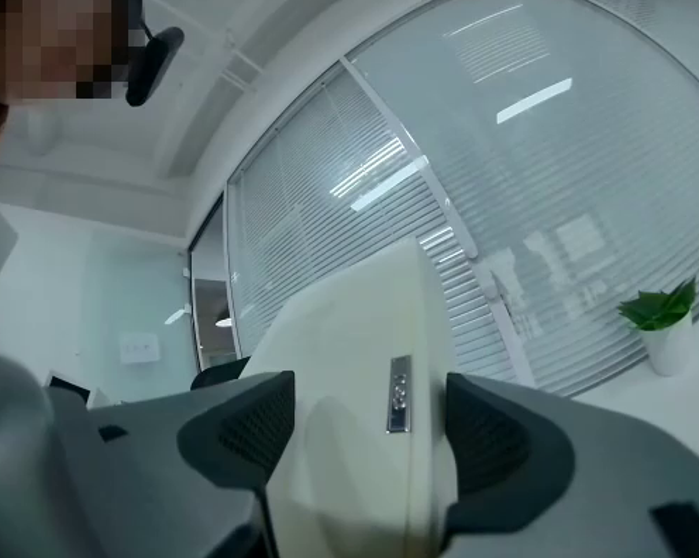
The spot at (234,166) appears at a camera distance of 1156 mm.
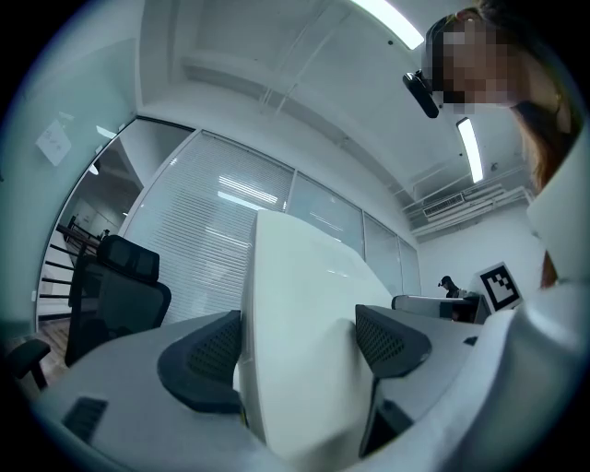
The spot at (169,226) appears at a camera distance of 671 mm.
